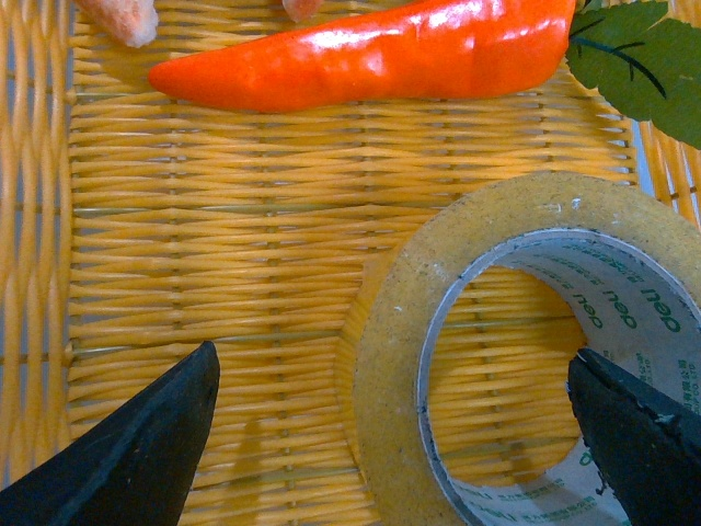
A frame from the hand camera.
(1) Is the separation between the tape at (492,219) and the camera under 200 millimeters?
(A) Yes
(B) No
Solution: A
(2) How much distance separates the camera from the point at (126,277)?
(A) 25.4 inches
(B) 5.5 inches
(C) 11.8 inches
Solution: B
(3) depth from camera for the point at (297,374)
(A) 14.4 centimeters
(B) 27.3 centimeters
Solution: A
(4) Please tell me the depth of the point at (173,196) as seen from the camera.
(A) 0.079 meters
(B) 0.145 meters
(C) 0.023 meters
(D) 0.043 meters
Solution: B
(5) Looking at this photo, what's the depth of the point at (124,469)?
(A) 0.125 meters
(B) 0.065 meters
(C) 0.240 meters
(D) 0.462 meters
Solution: B
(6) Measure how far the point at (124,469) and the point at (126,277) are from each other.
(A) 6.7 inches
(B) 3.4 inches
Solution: B
